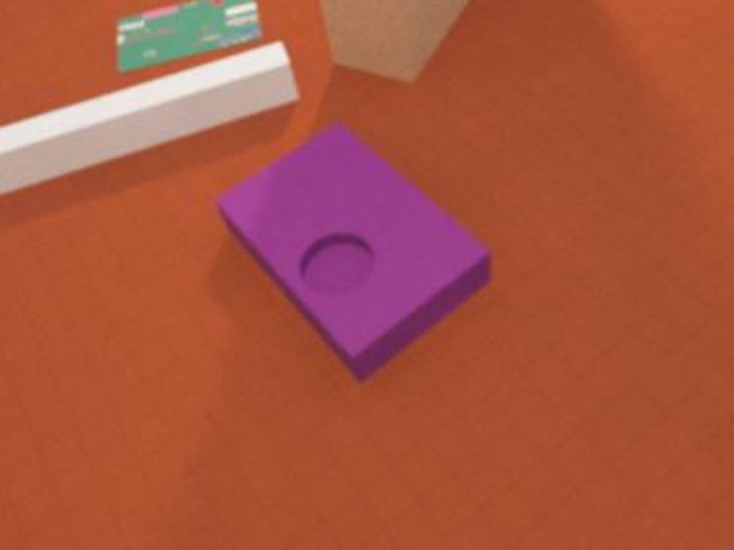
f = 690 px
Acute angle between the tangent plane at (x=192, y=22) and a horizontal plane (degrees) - 0°
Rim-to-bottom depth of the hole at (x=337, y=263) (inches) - 0.3 in
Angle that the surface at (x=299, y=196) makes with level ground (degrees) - 0°
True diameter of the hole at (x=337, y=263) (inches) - 1.2 in
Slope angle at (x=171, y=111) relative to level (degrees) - 89°
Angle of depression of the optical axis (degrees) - 56°
